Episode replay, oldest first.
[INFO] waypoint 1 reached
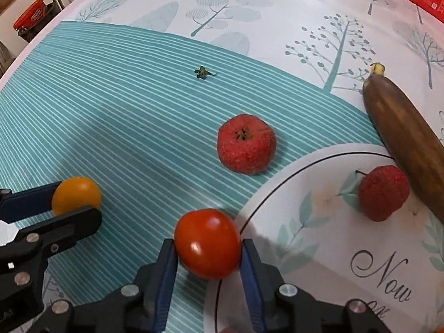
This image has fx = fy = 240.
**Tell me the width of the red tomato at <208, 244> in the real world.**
32 millimeters.

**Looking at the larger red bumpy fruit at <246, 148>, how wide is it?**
32 millimeters.

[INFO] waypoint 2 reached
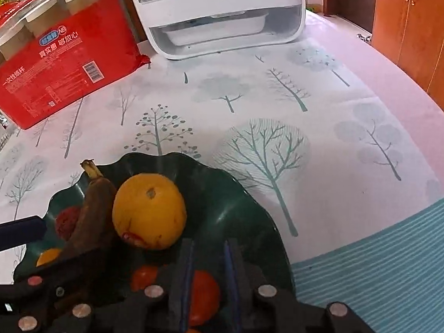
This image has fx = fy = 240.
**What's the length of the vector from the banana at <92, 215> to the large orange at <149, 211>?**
60 millimeters.

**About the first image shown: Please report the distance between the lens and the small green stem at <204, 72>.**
167 millimeters.

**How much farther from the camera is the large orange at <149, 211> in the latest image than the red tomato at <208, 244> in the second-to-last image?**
34 millimeters.

